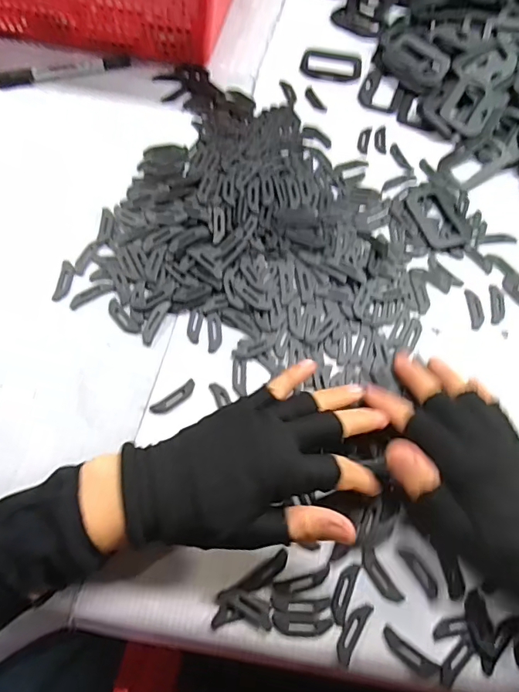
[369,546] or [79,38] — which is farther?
[79,38]

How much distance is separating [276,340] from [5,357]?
0.638 feet

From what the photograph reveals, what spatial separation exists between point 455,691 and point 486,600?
0.053 m

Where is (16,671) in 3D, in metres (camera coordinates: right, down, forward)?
(-0.208, 0.279, 0.418)

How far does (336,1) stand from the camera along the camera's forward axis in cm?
54.7

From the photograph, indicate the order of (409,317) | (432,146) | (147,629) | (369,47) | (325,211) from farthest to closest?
(369,47) → (432,146) → (325,211) → (409,317) → (147,629)

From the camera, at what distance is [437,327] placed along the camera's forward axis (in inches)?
14.71

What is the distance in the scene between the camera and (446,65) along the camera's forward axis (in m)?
0.491

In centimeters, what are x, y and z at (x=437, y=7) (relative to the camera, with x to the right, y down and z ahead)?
(19.8, -37.7, 54.3)

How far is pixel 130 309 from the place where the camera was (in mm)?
367

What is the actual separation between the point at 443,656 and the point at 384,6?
61.4 centimetres

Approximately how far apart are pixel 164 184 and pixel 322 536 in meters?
0.308

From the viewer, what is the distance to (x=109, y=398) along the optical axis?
33.7 cm

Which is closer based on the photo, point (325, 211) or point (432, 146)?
point (325, 211)

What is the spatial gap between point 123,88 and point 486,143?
13.65 inches

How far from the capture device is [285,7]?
0.544 meters

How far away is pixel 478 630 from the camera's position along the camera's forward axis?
11.16 inches

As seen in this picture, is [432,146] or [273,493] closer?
[273,493]

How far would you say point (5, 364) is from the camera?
0.348 metres

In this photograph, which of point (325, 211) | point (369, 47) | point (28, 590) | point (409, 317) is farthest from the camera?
point (369, 47)

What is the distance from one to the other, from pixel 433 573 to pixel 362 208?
286mm

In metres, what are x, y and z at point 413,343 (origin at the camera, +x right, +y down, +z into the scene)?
(0.115, -0.002, 0.366)

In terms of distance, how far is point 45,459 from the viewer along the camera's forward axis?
1.050 ft
